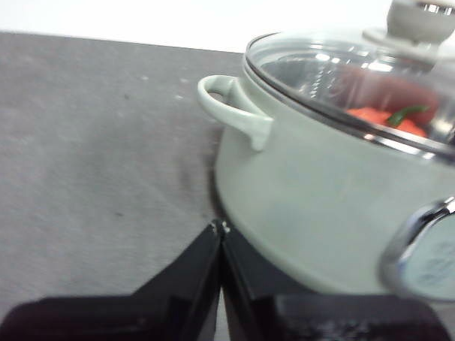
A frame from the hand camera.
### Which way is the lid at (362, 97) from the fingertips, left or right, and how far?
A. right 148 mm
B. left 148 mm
A. right 148 mm

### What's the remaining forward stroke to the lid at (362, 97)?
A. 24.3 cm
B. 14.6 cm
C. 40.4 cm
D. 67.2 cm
A. 24.3 cm

